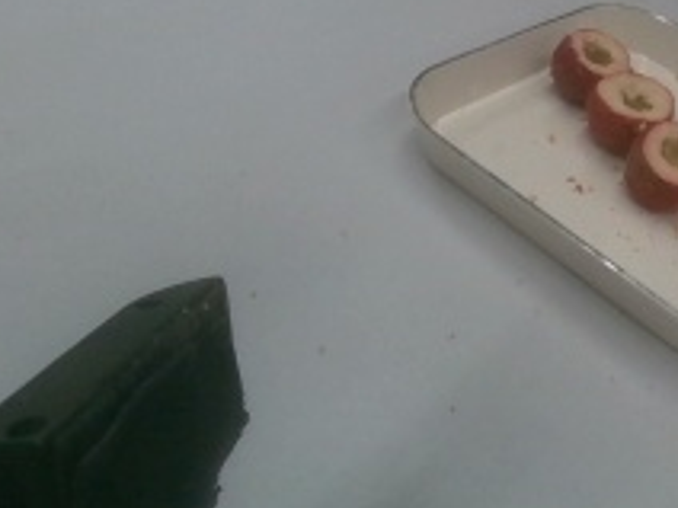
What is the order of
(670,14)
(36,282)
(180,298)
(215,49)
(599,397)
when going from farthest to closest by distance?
(670,14) > (215,49) > (36,282) > (599,397) > (180,298)

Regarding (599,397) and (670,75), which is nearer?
(599,397)

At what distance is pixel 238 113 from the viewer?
247 mm

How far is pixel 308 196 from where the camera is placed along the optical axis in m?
0.221

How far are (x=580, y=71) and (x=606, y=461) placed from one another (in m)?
0.150

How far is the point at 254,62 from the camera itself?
27.0 cm

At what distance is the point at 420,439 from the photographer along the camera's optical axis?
16.4cm

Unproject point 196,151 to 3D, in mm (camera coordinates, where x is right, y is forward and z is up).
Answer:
(-43, 232, 32)

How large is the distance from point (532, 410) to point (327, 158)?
10.9 cm

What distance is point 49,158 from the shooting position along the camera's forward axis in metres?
0.226

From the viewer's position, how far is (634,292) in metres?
0.176

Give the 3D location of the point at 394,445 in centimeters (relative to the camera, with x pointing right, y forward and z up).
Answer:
(1.3, 16.3, -4.5)

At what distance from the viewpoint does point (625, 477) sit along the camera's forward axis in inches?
6.20

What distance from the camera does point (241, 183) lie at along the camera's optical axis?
22.3cm

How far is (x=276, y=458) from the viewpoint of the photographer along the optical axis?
16.0 centimetres

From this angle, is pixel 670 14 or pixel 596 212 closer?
pixel 596 212

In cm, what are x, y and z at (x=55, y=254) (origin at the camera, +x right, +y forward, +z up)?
(-7.3, 20.0, 0.0)

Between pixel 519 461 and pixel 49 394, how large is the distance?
0.120 meters

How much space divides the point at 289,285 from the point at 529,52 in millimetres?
145

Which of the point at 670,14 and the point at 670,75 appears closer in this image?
the point at 670,75

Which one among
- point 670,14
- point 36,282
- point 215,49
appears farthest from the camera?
point 670,14

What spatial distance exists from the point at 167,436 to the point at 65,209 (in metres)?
0.149

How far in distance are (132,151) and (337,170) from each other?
0.062 metres
